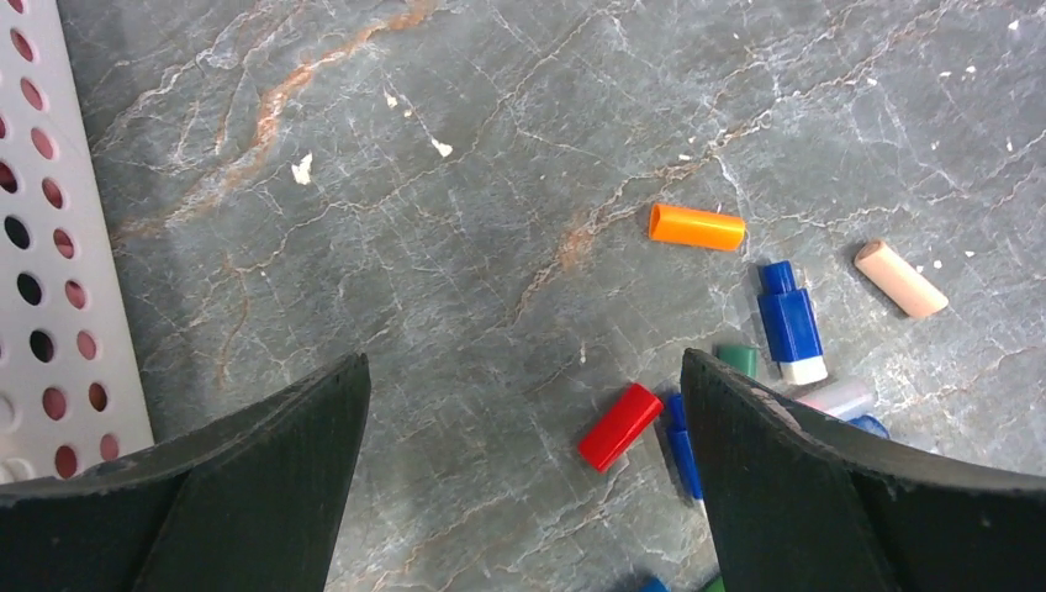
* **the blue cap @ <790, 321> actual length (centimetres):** 4
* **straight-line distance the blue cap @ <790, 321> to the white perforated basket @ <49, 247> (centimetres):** 22
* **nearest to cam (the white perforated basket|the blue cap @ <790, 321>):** white perforated basket
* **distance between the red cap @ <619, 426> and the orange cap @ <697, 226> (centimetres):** 7
